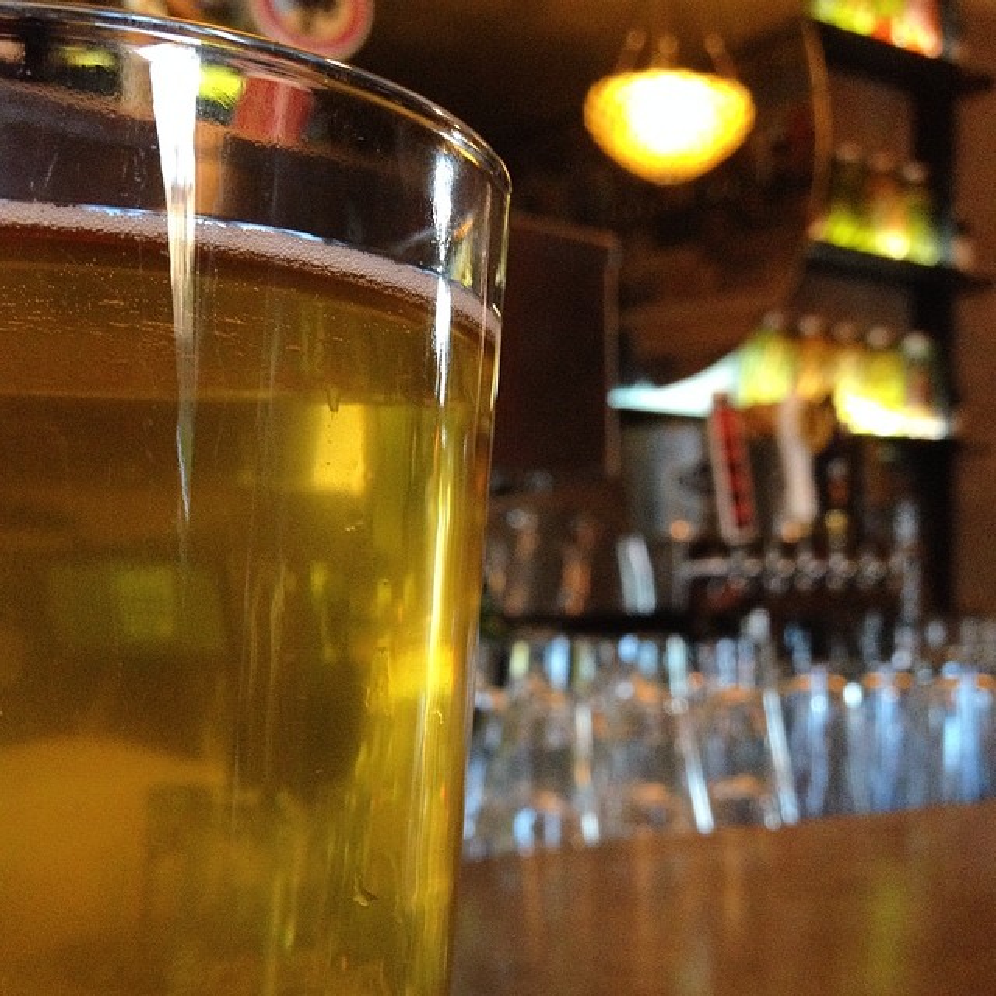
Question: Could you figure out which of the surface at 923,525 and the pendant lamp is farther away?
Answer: the surface at 923,525

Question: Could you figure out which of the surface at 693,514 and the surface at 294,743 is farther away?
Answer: the surface at 693,514

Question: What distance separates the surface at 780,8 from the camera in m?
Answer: approximately 4.58 metres

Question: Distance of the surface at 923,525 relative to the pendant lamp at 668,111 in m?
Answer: approximately 1.52 metres

